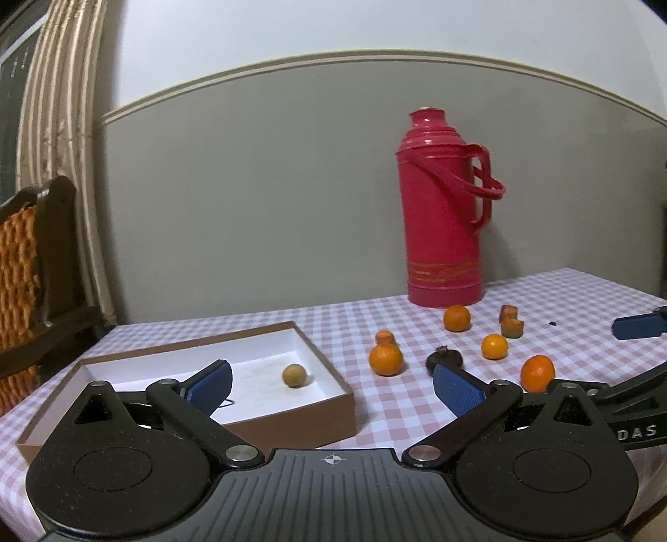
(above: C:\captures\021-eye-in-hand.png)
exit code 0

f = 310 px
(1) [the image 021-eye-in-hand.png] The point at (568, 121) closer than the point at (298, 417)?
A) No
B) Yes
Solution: A) No
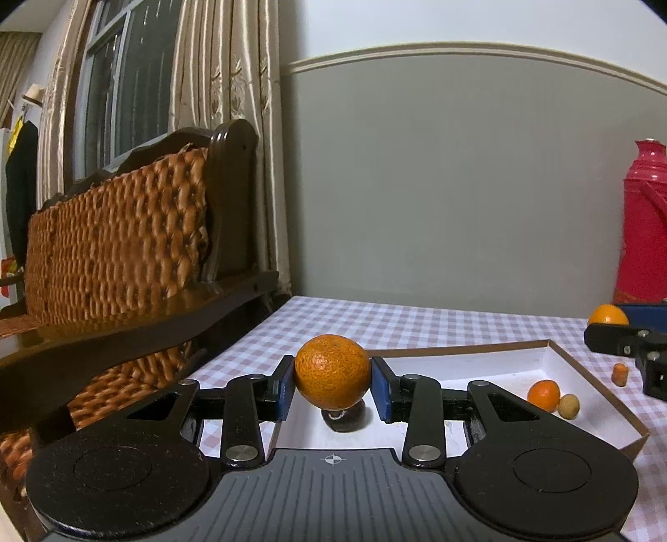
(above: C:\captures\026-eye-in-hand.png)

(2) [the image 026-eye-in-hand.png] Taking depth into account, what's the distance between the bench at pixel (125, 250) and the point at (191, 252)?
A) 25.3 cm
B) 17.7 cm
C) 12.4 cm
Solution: A) 25.3 cm
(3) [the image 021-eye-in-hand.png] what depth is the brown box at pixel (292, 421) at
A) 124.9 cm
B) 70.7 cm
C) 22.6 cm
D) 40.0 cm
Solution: C) 22.6 cm
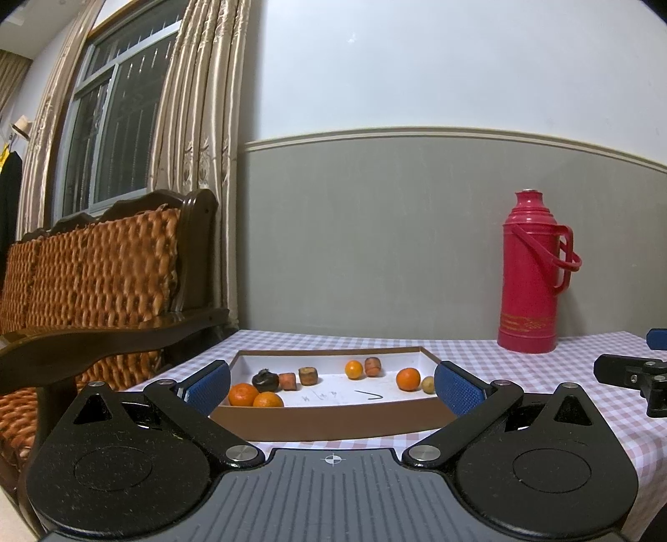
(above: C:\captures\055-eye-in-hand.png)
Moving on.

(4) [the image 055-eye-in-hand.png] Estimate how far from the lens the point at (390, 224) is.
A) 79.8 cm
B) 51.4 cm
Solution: A) 79.8 cm
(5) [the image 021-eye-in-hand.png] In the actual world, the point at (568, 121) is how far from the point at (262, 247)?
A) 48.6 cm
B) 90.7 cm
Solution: B) 90.7 cm
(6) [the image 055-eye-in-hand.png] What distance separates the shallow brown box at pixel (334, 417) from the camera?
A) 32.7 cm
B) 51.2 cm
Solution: A) 32.7 cm
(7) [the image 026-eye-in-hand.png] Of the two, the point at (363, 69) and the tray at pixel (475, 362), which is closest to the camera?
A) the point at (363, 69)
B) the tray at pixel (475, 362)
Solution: B) the tray at pixel (475, 362)
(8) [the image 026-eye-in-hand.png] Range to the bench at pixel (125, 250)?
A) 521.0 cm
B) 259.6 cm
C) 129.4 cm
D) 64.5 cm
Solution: D) 64.5 cm
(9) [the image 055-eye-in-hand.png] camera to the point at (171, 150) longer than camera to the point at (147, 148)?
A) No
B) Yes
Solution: A) No
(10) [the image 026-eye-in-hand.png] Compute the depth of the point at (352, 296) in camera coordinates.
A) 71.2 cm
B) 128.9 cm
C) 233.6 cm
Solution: A) 71.2 cm
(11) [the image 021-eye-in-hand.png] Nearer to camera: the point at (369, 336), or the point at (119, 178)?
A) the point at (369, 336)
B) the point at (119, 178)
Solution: A) the point at (369, 336)
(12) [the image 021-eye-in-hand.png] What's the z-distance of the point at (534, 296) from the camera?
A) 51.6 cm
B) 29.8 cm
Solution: A) 51.6 cm
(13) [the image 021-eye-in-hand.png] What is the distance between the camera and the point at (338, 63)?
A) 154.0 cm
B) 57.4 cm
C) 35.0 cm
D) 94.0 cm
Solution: B) 57.4 cm
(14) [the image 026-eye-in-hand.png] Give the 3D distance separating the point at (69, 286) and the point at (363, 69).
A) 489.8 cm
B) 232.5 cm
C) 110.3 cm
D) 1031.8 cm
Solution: C) 110.3 cm
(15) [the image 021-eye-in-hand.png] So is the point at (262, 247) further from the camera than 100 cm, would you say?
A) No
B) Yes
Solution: A) No
